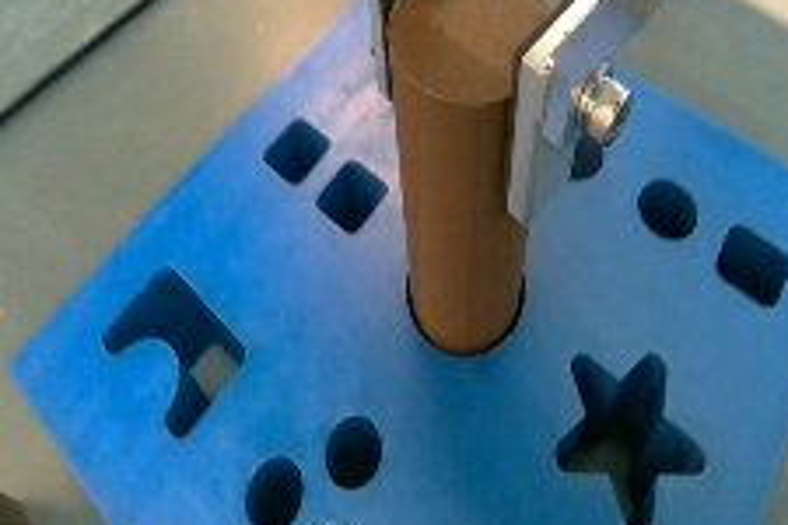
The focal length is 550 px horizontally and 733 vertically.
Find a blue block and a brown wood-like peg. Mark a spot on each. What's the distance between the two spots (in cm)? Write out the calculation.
Blue block: at (246, 393), depth ≈ 18.8 cm
Brown wood-like peg: at (457, 36), depth ≈ 12.8 cm
Difference across the image ≈ 10.3 cm
Depth difference = 18.8 − 12.8 = 6.0 cm
Straight-line distance = √(difference across the image² + depth difference²) = √(10.3² + 6.0²) = 11.9 cm
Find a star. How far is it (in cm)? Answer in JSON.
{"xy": [625, 432], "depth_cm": 21.8}
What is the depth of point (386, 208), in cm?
22.0
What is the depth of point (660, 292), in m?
0.197
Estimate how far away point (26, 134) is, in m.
0.323
